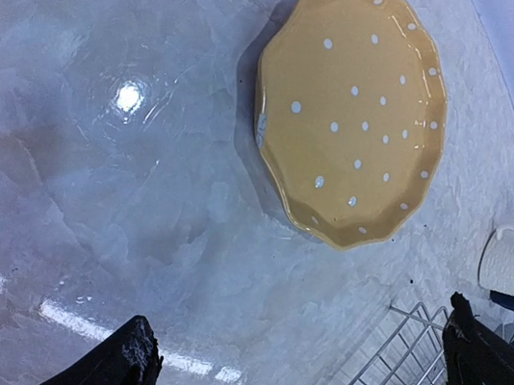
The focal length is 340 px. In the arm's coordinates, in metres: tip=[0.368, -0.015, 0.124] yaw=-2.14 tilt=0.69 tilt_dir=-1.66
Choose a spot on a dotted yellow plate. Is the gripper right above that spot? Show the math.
Dotted yellow plate: at (351, 99)
Spot straight below the gripper: (177, 231)
Error right in the picture ≈ 0.126 m
Error up in the picture ≈ 0.074 m
Picture right, in the arm's axes = (cos(yaw), sin(yaw)) = (cos(-2.14), sin(-2.14)) = (-0.539, -0.842)
Picture up, in the arm's axes = (-sin(yaw), cos(yaw)) = (0.842, -0.539)
Move = error right · picture right + error up · picture up = 0.126 · (-0.539, -0.842) + 0.074 · (0.842, -0.539) = (-0.006, -0.146) m
New position = tip + move = (0.368, -0.015) + (-0.006, -0.146) = (0.362, -0.161) m
Length of the move = √((-0.006)² + (-0.146)²) = 0.146 m
Lined up (within 0.02 m)? 0.146 ≥ 0.02, so no
